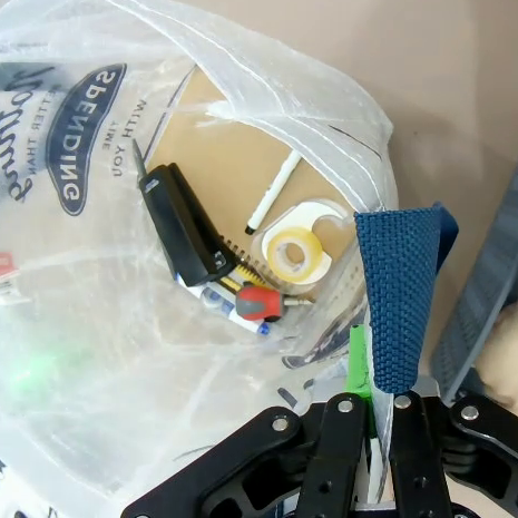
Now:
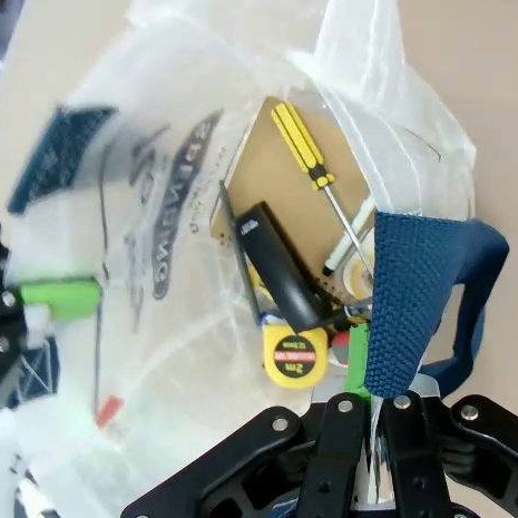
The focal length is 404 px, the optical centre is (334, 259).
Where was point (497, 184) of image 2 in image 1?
[417, 162]
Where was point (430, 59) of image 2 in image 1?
[364, 33]
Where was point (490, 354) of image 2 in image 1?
hidden
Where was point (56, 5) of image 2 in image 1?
out of view
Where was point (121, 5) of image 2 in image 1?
out of view
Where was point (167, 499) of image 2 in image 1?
on the gripper
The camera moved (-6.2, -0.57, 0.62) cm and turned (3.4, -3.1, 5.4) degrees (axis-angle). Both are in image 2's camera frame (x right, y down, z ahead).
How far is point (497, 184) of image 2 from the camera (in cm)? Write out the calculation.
Match in image 1: (417, 162)
Lens distortion: too large to triangulate
Depth ~ 34.3 cm
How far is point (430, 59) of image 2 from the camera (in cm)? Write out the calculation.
Match in image 1: (364, 33)
Lens distortion: too large to triangulate
Depth ~ 33.6 cm
